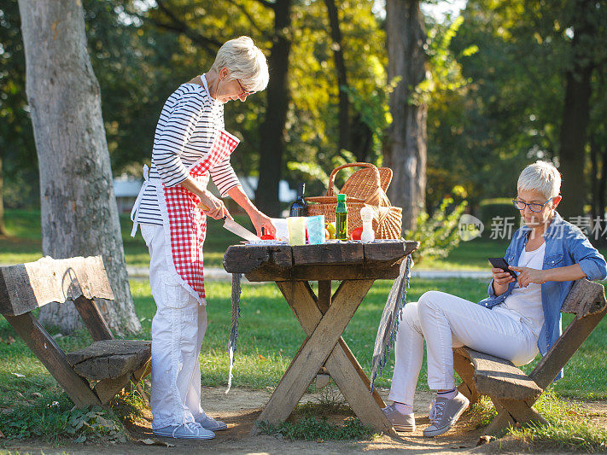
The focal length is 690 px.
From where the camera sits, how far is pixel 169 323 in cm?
379

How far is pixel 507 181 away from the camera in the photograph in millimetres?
34518

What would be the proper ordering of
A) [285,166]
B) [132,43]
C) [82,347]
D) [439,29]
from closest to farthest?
[82,347]
[439,29]
[132,43]
[285,166]

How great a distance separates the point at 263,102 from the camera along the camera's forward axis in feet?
80.1

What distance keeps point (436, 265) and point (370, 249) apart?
1208 cm

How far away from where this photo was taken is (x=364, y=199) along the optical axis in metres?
4.61

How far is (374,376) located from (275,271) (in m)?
0.78

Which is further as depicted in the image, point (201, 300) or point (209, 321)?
point (209, 321)

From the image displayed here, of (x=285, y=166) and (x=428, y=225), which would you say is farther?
(x=285, y=166)

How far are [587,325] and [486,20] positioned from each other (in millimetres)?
28887

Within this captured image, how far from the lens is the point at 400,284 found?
3763 mm

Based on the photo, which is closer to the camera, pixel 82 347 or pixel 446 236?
pixel 82 347

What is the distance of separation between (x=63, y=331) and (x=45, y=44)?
2645mm

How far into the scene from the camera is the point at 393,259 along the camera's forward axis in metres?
3.45

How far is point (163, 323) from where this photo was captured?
3800mm

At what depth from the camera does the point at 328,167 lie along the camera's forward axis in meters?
23.9

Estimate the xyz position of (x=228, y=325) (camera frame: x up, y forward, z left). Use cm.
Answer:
(-107, 750, 82)

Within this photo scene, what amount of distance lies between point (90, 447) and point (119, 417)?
42 cm

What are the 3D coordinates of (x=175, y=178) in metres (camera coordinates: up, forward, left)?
(0.26, 3.70, 0.69)

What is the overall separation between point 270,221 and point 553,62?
16.6 metres

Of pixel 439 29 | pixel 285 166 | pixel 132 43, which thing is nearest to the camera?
pixel 439 29

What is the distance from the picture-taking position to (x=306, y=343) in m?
3.78

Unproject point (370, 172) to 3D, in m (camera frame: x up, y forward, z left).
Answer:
(0.39, 4.86, -0.47)
